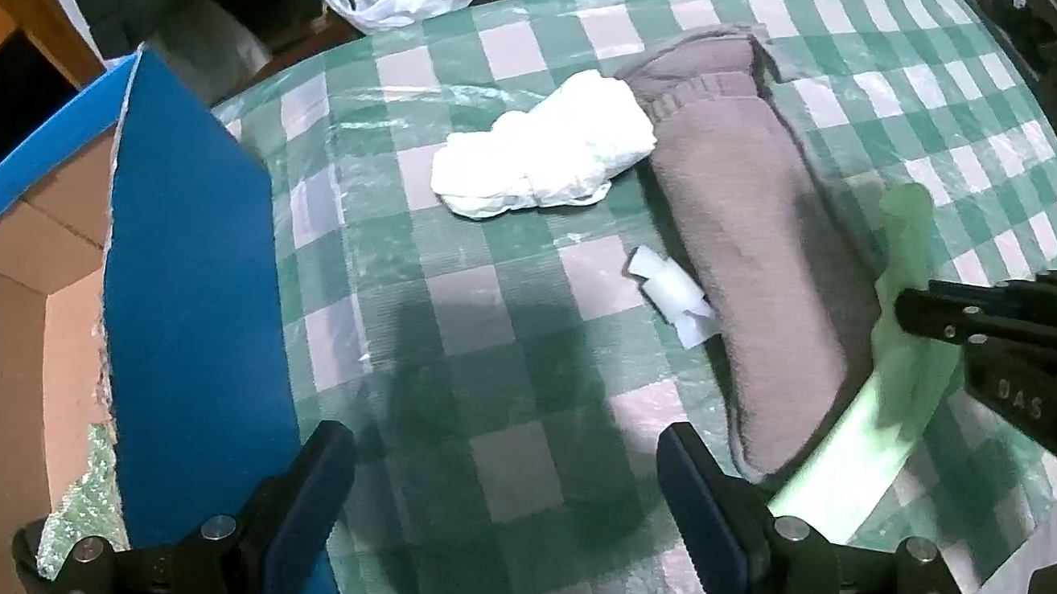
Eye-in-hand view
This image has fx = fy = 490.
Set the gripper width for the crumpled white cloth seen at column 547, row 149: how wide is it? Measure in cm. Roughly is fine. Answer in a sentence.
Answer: Edge to edge, the crumpled white cloth seen at column 547, row 149 spans 4 centimetres.
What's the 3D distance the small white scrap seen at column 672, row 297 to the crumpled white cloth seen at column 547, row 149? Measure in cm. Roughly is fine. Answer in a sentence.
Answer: Going straight from the small white scrap seen at column 672, row 297 to the crumpled white cloth seen at column 547, row 149 covers 8 centimetres.
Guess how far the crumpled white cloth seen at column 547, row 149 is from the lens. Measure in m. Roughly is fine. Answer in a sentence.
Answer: From the viewpoint of this photo, the crumpled white cloth seen at column 547, row 149 is 0.19 metres away.
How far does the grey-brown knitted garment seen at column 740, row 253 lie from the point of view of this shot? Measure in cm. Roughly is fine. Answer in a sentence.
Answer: The distance from the camera to the grey-brown knitted garment seen at column 740, row 253 is 17 centimetres.
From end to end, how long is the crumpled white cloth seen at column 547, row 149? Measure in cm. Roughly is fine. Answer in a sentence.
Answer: In the real world, the longest dimension of the crumpled white cloth seen at column 547, row 149 is about 9 centimetres.
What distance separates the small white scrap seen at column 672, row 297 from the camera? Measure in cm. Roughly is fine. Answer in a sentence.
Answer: From the viewpoint of this photo, the small white scrap seen at column 672, row 297 is 20 centimetres away.
